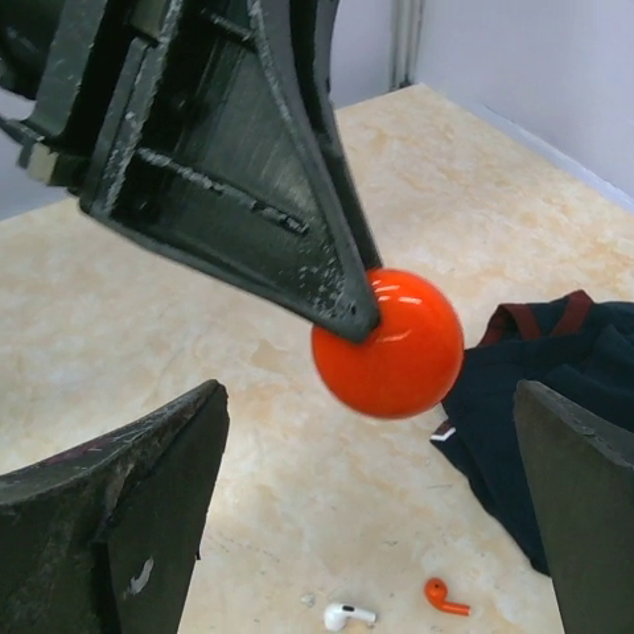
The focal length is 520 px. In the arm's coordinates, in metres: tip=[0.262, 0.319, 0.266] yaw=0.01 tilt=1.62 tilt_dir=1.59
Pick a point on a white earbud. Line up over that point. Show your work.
White earbud: at (338, 613)
Going straight down, the gripper lands at: (351, 610)
Error right in the picture ≈ -0.008 m
Error up in the picture ≈ -0.002 m
Picture right, in the arm's axes = (cos(yaw), sin(yaw)) = (cos(0.01), sin(0.01)) = (1.000, 0.010)
Picture up, in the arm's axes = (-sin(yaw), cos(yaw)) = (-0.010, 1.000)
Move = error right × picture right + error up × picture up = -0.008 × (1.000, 0.010) + (-0.002) × (-0.010, 1.000) = (-0.008, -0.002) m
New position = tip + move = (0.262, 0.319) + (-0.008, -0.002) = (0.254, 0.317) m
Length of the move = √((-0.008)² + (-0.002)²) = 0.008 m
Already lined up (within 0.02 m)? 0.008 < 0.02, so yes
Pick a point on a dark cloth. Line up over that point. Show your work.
Dark cloth: at (625, 359)
Going straight down, the gripper lands at: (351, 610)
Error right in the picture ≈ 0.195 m
Error up in the picture ≈ 0.154 m
Picture right, in the arm's axes = (cos(yaw), sin(yaw)) = (cos(0.01), sin(0.01)) = (1.000, 0.010)
Picture up, in the arm's axes = (-sin(yaw), cos(yaw)) = (-0.010, 1.000)
Move = error right × picture right + error up × picture up = 0.195 × (1.000, 0.010) + 0.154 × (-0.010, 1.000) = (0.193, 0.156) m
New position = tip + move = (0.262, 0.319) + (0.193, 0.156) = (0.455, 0.475) m
Length of the move = √(0.193² + 0.156²) = 0.248 m
Already lined up (within 0.02 m)? 0.248 ≥ 0.02, so no
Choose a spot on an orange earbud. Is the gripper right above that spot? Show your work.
Orange earbud: at (435, 588)
Going straight down, the gripper lands at: (351, 610)
Error right in the picture ≈ 0.055 m
Error up in the picture ≈ 0.014 m
Picture right, in the arm's axes = (cos(yaw), sin(yaw)) = (cos(0.01), sin(0.01)) = (1.000, 0.010)
Picture up, in the arm's axes = (-sin(yaw), cos(yaw)) = (-0.010, 1.000)
Move = error right × picture right + error up × picture up = 0.055 × (1.000, 0.010) + 0.014 × (-0.010, 1.000) = (0.055, 0.015) m
New position = tip + move = (0.262, 0.319) + (0.055, 0.015) = (0.317, 0.334) m
Length of the move = √(0.055² + 0.015²) = 0.057 m
Lined up (within 0.02 m)? 0.057 ≥ 0.02, so no
